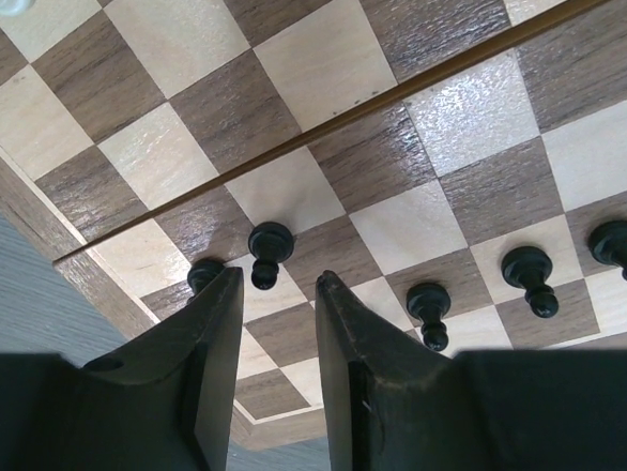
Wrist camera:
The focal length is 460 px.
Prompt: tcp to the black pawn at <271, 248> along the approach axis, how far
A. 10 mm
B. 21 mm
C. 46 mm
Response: A

